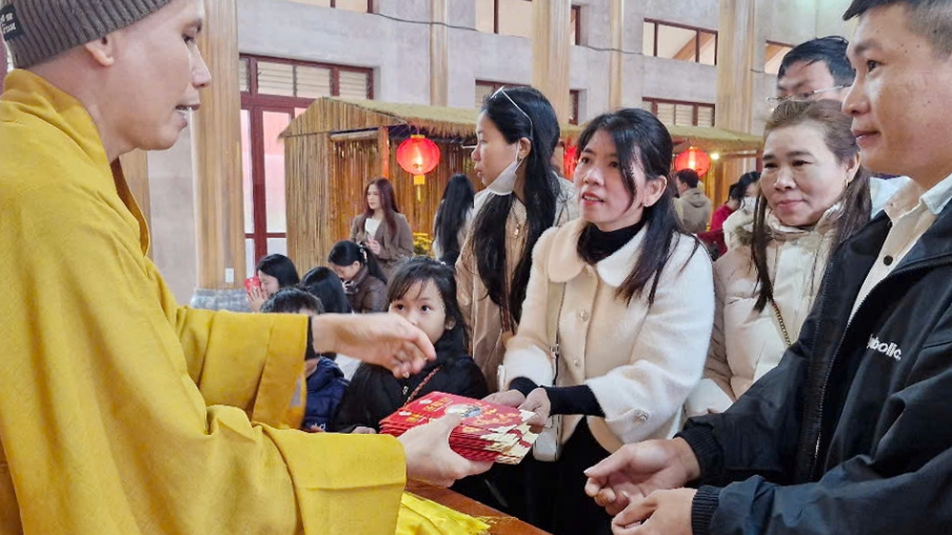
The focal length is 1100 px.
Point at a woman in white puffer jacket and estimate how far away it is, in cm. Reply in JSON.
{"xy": [781, 245], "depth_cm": 197.4}
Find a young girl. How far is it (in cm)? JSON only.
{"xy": [442, 374], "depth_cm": 228.5}
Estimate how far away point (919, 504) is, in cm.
111.7
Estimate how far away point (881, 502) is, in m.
1.134
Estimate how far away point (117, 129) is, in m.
1.283
